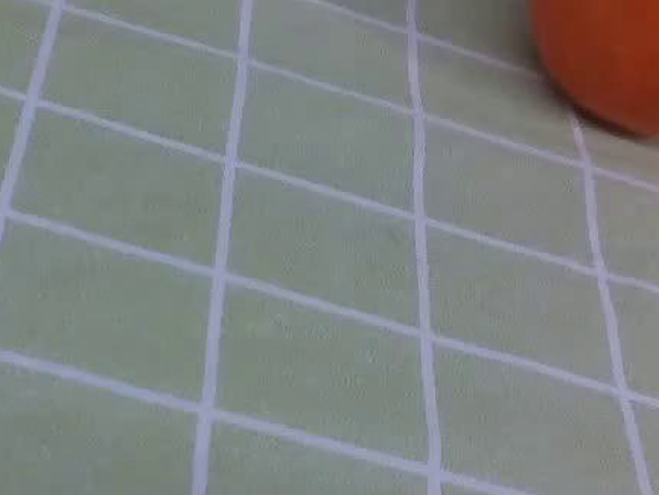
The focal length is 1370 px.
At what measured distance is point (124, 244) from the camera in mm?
285

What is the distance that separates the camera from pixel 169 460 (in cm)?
24.8

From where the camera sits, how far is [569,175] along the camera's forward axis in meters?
0.363

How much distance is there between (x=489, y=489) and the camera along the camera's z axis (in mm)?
272

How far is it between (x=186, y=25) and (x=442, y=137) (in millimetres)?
71

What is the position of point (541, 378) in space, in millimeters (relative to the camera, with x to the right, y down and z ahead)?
(46, 29, 302)

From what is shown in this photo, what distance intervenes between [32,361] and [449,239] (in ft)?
0.373

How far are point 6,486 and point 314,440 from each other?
0.206ft

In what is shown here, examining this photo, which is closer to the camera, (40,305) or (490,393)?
(40,305)

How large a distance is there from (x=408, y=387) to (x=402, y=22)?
137 mm

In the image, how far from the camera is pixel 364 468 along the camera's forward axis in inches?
10.42

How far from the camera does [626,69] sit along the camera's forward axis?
365 millimetres

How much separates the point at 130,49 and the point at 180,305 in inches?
3.32

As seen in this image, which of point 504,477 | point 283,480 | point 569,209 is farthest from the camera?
point 569,209

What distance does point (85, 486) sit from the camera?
23.6cm

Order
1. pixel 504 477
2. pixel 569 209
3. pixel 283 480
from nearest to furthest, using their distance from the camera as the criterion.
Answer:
pixel 283 480 < pixel 504 477 < pixel 569 209

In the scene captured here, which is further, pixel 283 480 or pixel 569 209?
pixel 569 209

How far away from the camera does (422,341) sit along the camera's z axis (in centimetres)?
29.7

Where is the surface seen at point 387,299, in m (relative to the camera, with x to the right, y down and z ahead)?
(0.013, 0.011, 0.303)

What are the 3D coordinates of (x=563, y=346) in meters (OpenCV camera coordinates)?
(0.052, 0.022, 0.314)

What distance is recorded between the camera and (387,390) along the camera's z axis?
0.926 ft

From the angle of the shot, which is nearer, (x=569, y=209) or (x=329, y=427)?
(x=329, y=427)

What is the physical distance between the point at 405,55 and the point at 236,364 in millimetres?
135
